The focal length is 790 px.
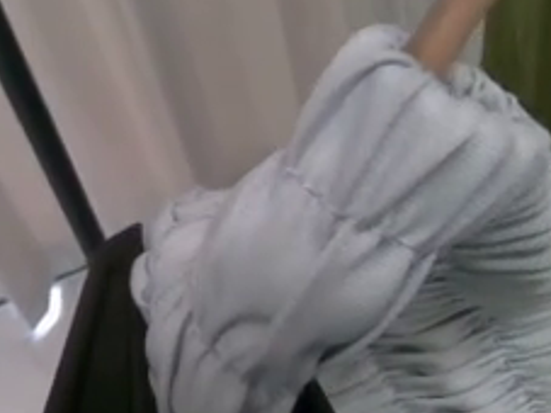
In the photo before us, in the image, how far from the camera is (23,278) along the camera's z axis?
148.9cm

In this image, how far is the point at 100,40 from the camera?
1257mm

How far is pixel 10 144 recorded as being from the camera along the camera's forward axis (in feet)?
4.359

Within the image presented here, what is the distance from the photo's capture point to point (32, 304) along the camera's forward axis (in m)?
1.521

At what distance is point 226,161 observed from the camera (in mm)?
1514

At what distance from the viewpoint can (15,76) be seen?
0.468m

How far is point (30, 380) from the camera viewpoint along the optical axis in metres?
1.474
